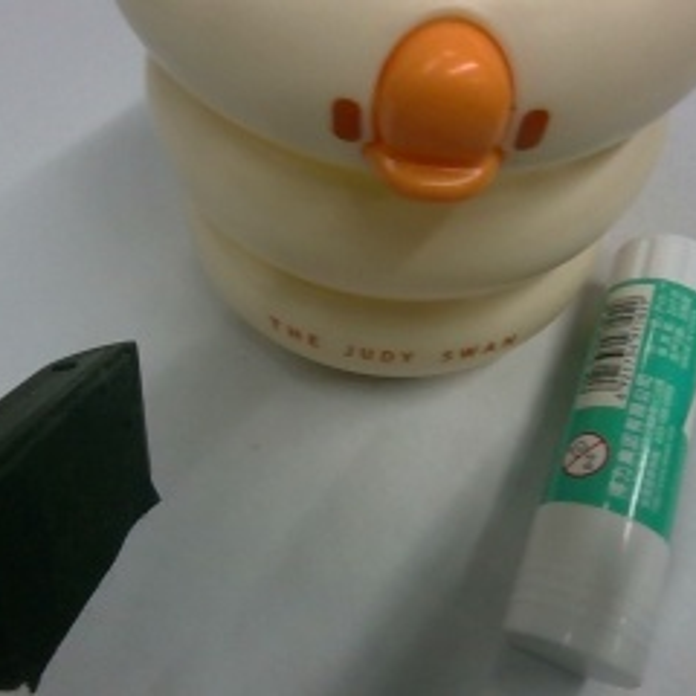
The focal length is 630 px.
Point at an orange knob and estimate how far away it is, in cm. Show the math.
Pixel: (445, 97)
Opposite edges: (374, 98), (509, 121)
Apparent size = √((509 − 374)² + (121 − 98)²) = 137 px
True size ≈ 1.6 cm
Depth = focal length × true size ÷ apparent size = 630 × 1.6 ÷ 137 = 7.4 cm
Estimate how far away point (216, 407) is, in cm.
14.7
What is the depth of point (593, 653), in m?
0.108
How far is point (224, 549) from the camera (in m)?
0.132
